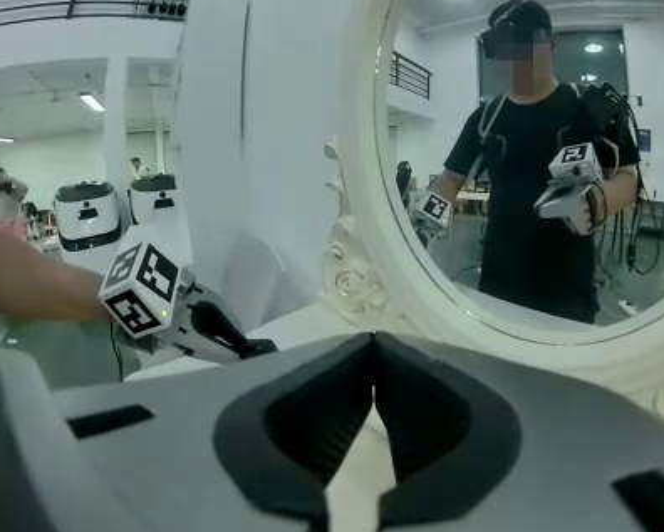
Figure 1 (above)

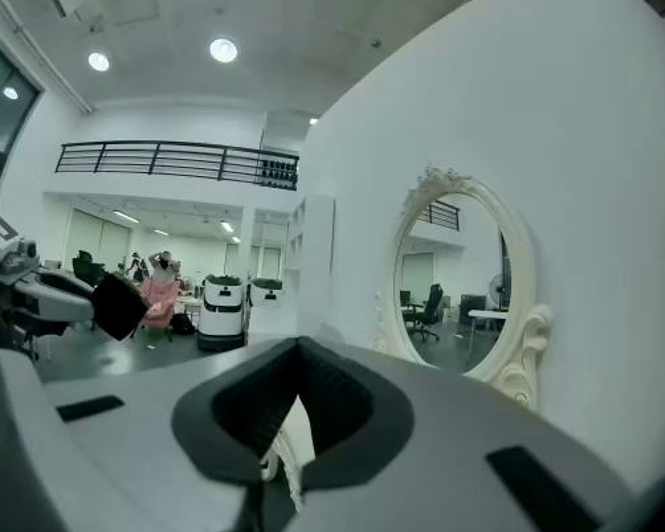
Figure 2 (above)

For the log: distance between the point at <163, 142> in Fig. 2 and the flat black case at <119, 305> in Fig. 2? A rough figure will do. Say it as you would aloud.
four hundred ninety centimetres
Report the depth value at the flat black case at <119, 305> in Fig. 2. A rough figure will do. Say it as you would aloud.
fifteen centimetres
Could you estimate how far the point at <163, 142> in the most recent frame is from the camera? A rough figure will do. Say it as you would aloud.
two hundred seventy-six centimetres
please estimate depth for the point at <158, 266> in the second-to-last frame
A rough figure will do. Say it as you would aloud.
twenty-eight centimetres
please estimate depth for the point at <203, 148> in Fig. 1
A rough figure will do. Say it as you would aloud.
ninety centimetres
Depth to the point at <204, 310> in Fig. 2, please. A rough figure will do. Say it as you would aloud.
two hundred forty-nine centimetres
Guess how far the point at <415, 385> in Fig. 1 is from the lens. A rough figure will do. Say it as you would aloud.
eight centimetres
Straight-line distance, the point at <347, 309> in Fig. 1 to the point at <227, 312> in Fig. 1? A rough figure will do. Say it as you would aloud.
twenty centimetres
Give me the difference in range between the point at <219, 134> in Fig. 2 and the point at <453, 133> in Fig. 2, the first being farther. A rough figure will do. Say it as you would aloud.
two hundred eighty-six centimetres
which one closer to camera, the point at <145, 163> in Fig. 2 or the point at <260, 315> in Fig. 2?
the point at <260, 315> in Fig. 2
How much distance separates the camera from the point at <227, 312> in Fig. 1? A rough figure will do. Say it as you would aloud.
thirty-eight centimetres
